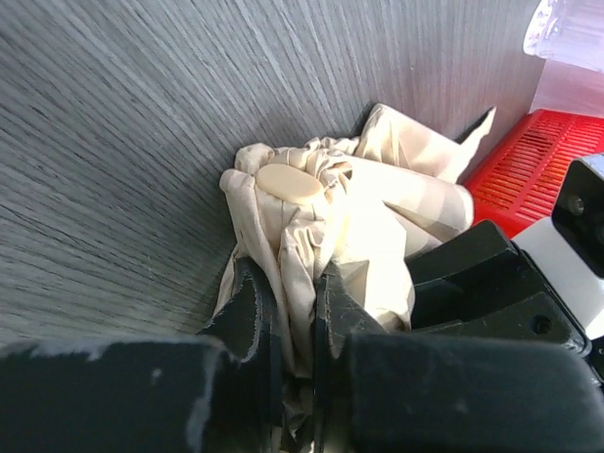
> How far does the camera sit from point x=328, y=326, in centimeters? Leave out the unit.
8.6
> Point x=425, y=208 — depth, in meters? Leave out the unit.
0.200
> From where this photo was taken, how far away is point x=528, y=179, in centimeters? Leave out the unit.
44.6
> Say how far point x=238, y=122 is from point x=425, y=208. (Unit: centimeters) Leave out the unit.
11.7
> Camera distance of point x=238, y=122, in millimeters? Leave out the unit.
125
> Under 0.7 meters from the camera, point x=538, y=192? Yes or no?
yes
